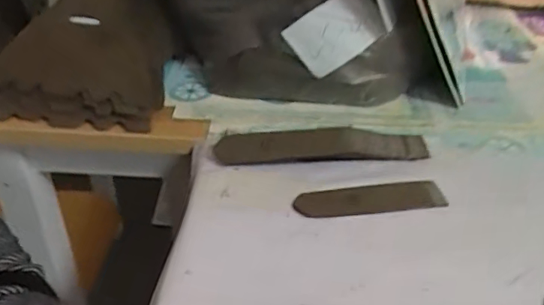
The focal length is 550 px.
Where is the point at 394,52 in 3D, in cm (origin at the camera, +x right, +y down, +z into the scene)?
(11.5, -9.4, 51.3)

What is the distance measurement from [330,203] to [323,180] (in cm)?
3.2

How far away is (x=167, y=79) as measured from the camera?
1.799ft

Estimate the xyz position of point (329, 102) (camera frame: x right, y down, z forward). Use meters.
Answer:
(0.055, -0.047, 0.515)

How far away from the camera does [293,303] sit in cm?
32.1

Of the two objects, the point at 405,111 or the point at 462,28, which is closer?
the point at 405,111

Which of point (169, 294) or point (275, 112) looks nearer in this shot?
point (169, 294)

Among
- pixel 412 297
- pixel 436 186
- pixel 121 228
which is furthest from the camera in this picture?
pixel 121 228

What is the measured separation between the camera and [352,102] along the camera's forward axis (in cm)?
51.6

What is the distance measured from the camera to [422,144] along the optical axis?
0.465 m

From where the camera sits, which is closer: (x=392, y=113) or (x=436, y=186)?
(x=436, y=186)

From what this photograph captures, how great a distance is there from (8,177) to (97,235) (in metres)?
0.948

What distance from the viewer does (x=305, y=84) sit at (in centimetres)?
49.9

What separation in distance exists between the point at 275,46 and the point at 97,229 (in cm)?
107.5

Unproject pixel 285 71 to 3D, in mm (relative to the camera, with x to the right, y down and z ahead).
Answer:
(12, -73, 490)

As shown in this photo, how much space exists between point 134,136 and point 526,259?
12.62 inches

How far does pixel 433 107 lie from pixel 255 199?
0.222 metres

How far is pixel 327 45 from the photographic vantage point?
1.637 ft

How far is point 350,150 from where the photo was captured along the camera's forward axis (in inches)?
17.34

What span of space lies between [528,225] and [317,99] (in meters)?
0.213

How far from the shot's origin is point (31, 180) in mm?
533

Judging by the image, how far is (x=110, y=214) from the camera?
4.635ft

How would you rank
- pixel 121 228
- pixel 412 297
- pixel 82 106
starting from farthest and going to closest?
pixel 121 228 → pixel 82 106 → pixel 412 297
